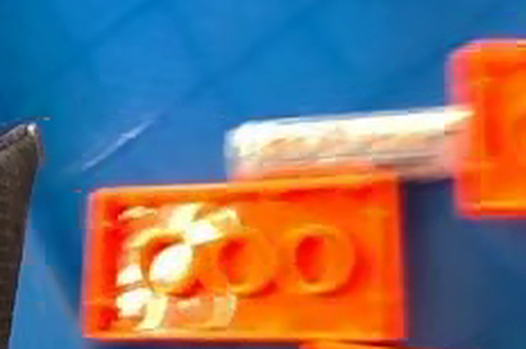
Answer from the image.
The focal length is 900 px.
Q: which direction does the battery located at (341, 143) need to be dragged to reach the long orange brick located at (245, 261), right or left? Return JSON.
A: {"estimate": "left"}
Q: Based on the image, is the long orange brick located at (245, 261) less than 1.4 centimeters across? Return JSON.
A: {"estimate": false}
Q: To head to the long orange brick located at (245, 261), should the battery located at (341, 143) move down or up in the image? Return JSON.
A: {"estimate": "down"}
